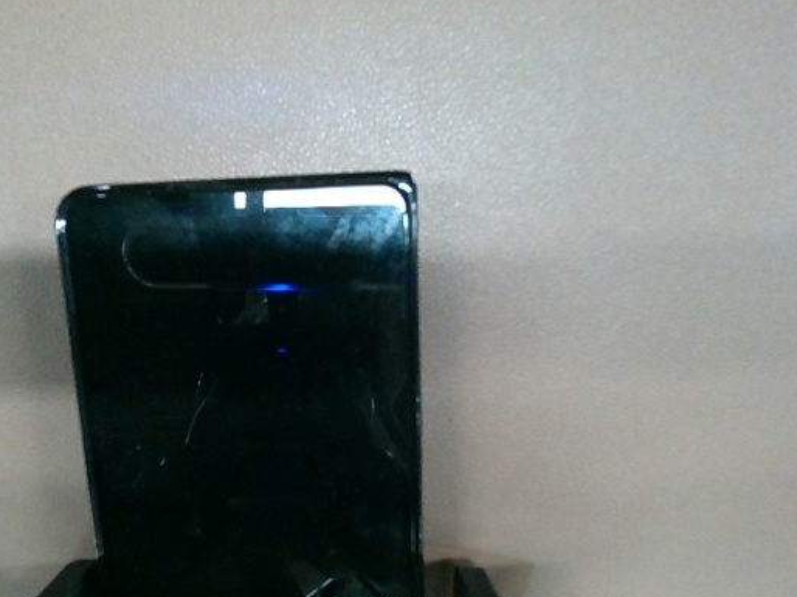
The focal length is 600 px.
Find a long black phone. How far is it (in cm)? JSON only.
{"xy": [248, 434], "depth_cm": 12.2}
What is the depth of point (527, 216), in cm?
13.1
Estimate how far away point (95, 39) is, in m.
0.120
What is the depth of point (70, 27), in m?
0.119
